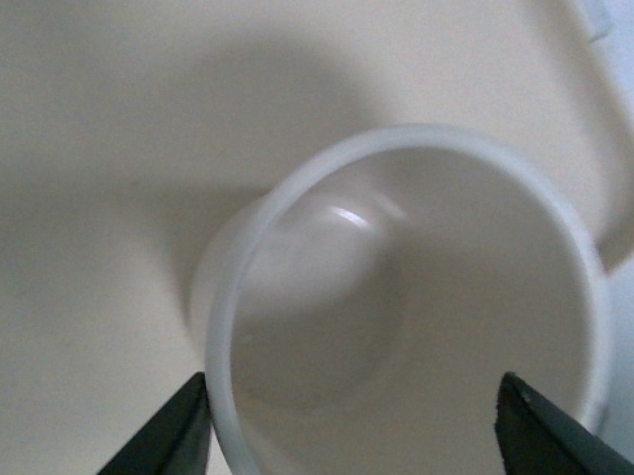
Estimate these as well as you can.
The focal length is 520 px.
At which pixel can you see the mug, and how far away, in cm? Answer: column 403, row 351, 18.4 centimetres
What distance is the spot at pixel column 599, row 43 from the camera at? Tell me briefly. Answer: Estimated at 21.1 centimetres.
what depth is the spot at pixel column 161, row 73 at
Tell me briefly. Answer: About 17.1 centimetres from the camera.
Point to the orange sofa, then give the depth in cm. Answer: I don't see an orange sofa.
